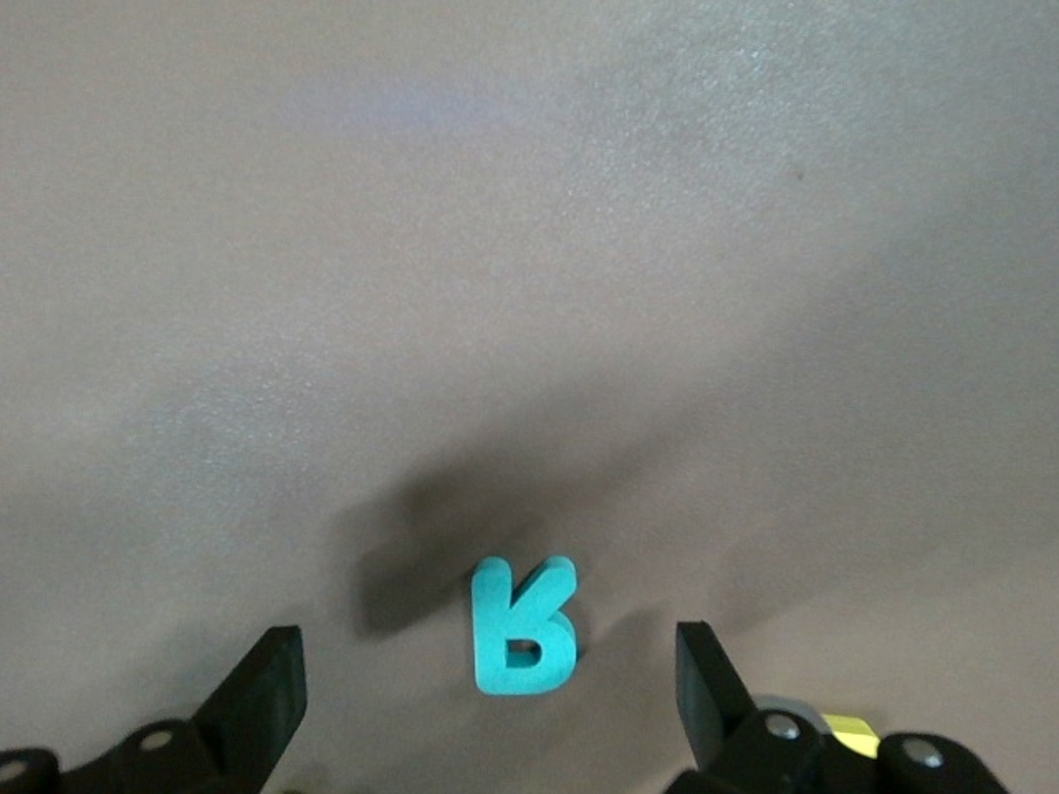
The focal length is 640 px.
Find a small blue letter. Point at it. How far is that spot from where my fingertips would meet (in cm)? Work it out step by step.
Where the fingertips would meet: at (490, 632), depth: about 16.4 cm
Small blue letter: at (520, 619), depth: about 15.9 cm
Ahead = object depth - fingertip depth = 15.9 - 16.4 = -0.5 cm
Right of the fingertips: about 0.8 cm
Down from the fingertips: about -0.5 cm
Distance = sqrt(ahead^2 + right^2 + down^2) = sqrt((-0.5)^2 + 0.8^2 + (-0.5)^2) = 1.1 cm
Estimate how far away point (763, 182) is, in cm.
14.6
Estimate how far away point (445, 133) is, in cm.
14.6
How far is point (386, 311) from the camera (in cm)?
15.3
